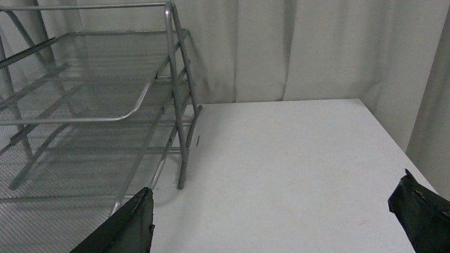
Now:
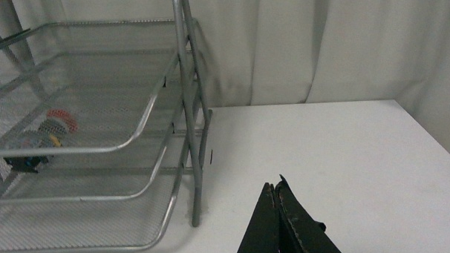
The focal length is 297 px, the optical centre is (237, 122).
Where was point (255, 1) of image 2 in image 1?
[235, 16]
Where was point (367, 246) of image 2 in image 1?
[311, 203]
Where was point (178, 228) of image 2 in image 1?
[167, 190]
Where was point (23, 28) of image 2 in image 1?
[49, 36]
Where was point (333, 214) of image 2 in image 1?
[289, 181]
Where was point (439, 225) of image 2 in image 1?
[370, 189]
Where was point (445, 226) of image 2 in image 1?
[374, 190]
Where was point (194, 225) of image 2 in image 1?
[179, 188]
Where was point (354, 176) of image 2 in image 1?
[311, 156]
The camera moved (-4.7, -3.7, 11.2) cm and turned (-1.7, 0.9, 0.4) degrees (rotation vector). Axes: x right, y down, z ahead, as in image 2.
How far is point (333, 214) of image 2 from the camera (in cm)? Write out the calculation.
Match in image 1: (289, 181)
Lens distortion: small
Corrected for the turn = (289, 181) rotated by (1.7, -0.9, -0.4) degrees = (284, 171)
Shift in x = 284 - 333 = -49 px
Pixels from centre = 284 - 237 = 47 px
Depth = (focal length × move right - pixels from centre × move ahead) / shift = (297 × (-4.7) - 47 × 11.2) / (-49) = (-1395.9 - 526.4) / (-49) = -1922.3 / (-49) = 39.2 cm
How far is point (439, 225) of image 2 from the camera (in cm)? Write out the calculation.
Match in image 1: (370, 189)
Lens distortion: small
Corrected for the turn = (370, 189) rotated by (1.7, -0.9, -0.4) degrees = (364, 178)
Shift in x = 364 - 439 = -75 px
Pixels from centre = 364 - 237 = 127 px
Depth = (focal length × move right - pixels from centre × move ahead) / shift = (297 × (-4.7) - 127 × 11.2) / (-75) = (-1395.9 - 1422.4) / (-75) = -2818.3 / (-75) = 37.6 cm
